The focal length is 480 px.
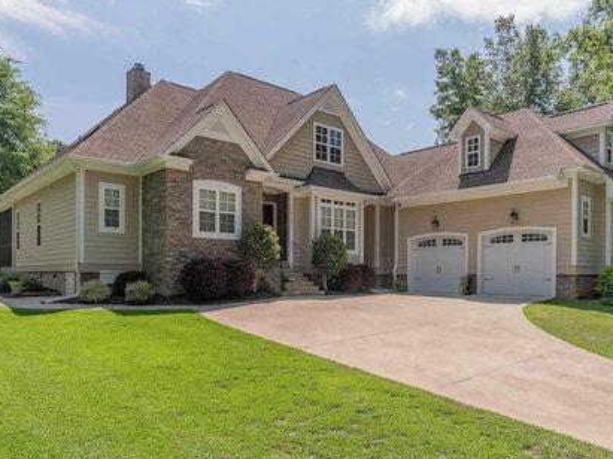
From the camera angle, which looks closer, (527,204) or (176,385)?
(176,385)

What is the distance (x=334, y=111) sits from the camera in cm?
1902

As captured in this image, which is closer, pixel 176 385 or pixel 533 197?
pixel 176 385

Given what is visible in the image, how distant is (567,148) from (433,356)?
38.0 feet

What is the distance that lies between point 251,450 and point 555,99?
37.4m

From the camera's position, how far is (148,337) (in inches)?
336

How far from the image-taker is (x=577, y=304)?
13560 millimetres

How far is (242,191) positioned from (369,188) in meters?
6.92

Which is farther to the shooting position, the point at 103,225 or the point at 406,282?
the point at 406,282

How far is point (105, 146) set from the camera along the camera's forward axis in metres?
14.6

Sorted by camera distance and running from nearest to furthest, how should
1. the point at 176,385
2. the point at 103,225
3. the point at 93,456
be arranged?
the point at 93,456 < the point at 176,385 < the point at 103,225

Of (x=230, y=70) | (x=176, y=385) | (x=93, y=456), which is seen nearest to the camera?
(x=93, y=456)

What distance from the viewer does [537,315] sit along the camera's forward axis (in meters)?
11.4

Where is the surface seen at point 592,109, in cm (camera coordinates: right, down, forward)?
(1084, -454, 1771)

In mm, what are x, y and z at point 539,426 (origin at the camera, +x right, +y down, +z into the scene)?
(2302, 1951, 4654)

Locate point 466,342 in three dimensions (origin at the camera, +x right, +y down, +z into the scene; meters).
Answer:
(2.89, 2.03, 8.57)

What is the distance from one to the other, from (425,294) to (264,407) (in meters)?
13.7

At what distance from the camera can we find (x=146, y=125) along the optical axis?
16.5 m

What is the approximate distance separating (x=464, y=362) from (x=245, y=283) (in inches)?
312

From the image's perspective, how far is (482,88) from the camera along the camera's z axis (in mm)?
35229

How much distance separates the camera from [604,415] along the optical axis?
5136mm

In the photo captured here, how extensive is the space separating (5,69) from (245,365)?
114 ft

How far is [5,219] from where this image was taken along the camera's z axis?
23.4m
